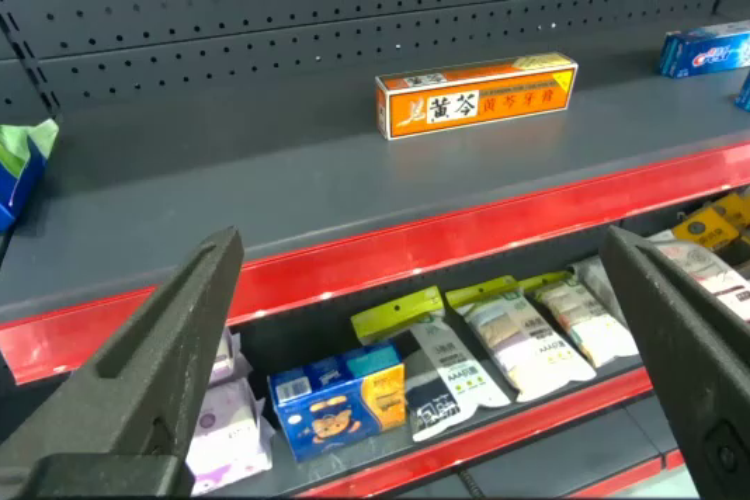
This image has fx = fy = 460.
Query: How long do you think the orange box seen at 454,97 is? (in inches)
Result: Best guess, 7.5 inches.
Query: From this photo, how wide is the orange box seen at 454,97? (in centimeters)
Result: 5.4 centimeters or so.
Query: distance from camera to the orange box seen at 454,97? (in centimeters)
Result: Depth: 41.3 centimeters.
